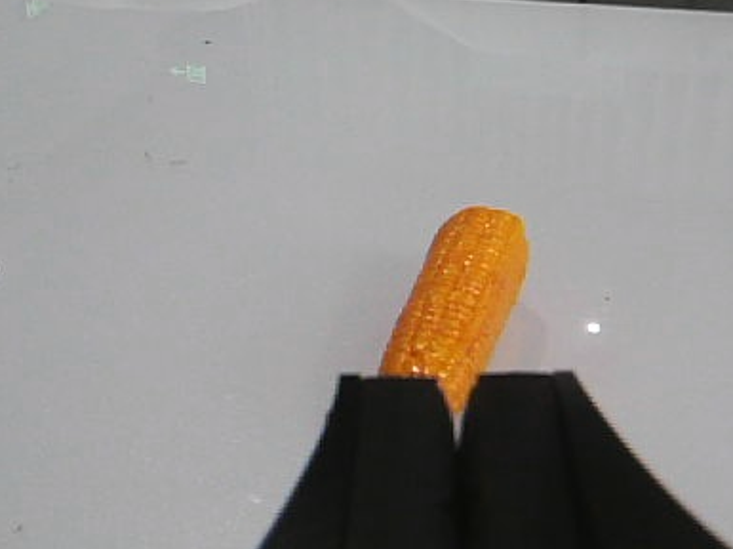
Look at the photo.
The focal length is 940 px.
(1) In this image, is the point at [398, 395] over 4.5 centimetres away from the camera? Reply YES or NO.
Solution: YES
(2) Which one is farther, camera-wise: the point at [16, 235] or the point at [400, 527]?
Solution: the point at [16, 235]
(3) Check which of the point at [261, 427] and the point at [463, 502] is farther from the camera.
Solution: the point at [261, 427]
